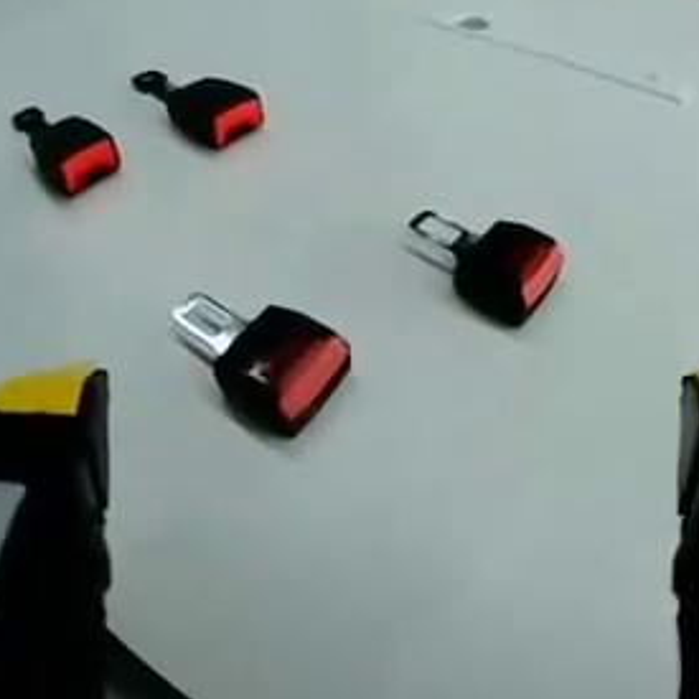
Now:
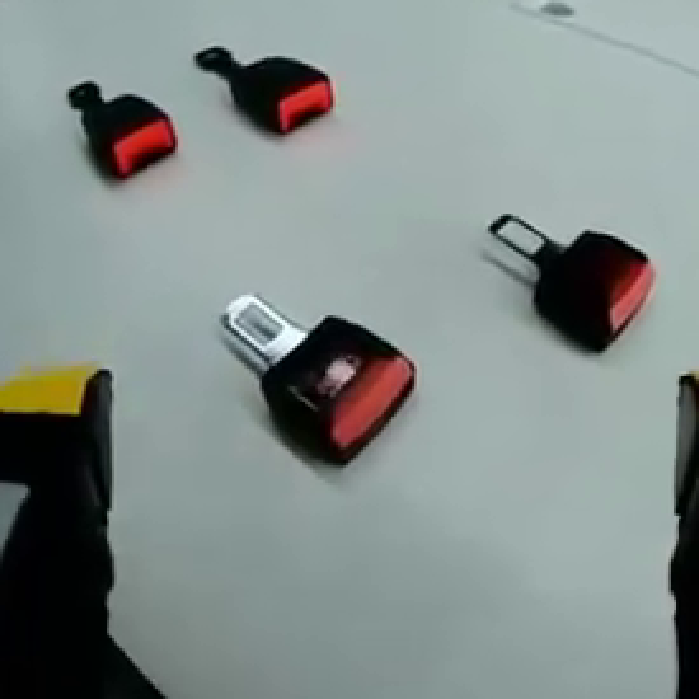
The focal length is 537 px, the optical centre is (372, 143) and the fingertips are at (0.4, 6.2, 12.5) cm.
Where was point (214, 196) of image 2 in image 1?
[156, 210]
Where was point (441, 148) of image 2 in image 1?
[364, 156]
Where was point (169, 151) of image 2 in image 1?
[113, 169]
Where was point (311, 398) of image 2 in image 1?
[259, 375]
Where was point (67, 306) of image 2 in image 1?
[22, 319]
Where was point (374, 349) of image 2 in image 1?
[313, 331]
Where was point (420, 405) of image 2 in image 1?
[357, 382]
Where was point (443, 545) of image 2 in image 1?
[389, 505]
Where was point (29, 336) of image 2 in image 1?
out of view
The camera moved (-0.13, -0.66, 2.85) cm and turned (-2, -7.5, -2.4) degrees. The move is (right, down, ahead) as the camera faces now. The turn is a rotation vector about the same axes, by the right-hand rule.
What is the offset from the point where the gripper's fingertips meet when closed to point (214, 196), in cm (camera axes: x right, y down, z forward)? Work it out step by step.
Same point in image 1: (156, 210)
Lens distortion: too large to triangulate
Estimated depth ≈ 31.2 cm
Right of the camera ≈ -9.5 cm
Down from the camera ≈ 3.2 cm
From the fingertips = (right, down, depth) - fingertips = (-9.5, 3.2, 31.2) - (0.4, 6.2, 12.5) = (-9.9, -3.0, 18.7) cm
Between the fingers? no
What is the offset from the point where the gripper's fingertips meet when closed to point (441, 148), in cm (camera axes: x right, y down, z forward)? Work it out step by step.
Same point in image 1: (364, 156)
Lens distortion: small
With the camera's turn undone = (364, 156) rotated by (2, 7.5, 2.4) degrees = (434, 138)
Shift in y = 138 - 148 = -10 px
Pixels from centre = 138 - 143 = -5 px
Depth = (focal length * move down - pixels from centre * move ahead) / shift = (537 * (-0.66) - (-5) * 2.85) / (-10) = (-354.42 - (-14.25)) / (-10) = -340.17 / (-10) = 34.0 cm
Right of the camera = (x - centre x) * depth / focal length = (441 - 372) * 34.0 / 537 = 4.4 cm
Down from the camera = (y - centre y) * depth / focal length = (148 - 143) * 34.0 / 537 = 0.3 cm
From the fingertips = (right, down, depth) - fingertips = (4.4, 0.3, 34.0) - (0.4, 6.2, 12.5) = (4.0, -5.9, 21.5) cm
Between the fingers? no
